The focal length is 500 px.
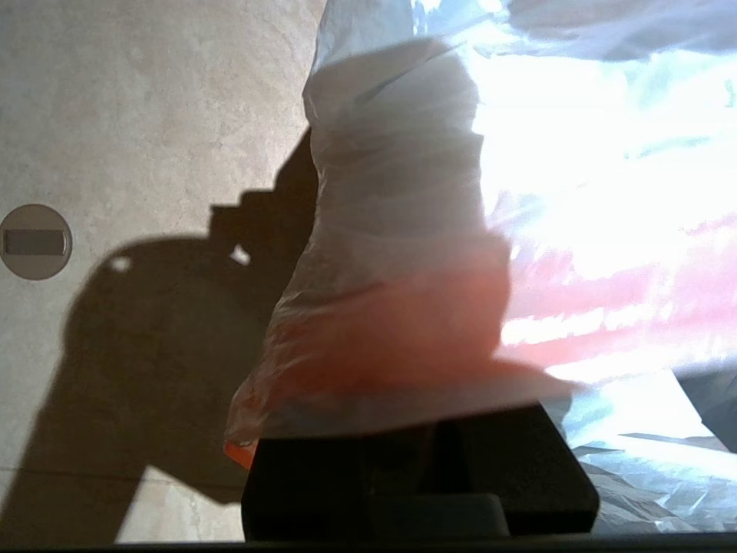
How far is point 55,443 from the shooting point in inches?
15.28

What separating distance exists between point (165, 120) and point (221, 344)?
181 millimetres

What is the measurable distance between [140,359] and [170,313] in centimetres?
4.5

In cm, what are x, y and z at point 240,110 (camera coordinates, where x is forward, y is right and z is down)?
(37.9, -10.0, -12.8)

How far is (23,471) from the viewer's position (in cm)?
38.9

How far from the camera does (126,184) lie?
0.379 meters

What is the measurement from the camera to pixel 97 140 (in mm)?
376

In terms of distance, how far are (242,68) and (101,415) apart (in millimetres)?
299

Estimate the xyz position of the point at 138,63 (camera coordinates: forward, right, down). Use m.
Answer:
(0.373, -0.178, -0.165)

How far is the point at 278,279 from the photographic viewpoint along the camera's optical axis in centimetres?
38.9

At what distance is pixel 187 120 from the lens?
378 mm

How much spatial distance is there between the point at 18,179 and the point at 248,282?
0.661 ft

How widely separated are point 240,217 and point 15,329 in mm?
207

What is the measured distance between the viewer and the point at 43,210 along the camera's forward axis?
1.239 feet

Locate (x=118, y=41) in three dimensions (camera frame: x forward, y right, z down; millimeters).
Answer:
(371, -193, -182)

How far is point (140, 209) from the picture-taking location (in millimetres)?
381

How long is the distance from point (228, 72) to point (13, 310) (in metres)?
0.258

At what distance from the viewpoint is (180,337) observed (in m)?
0.388
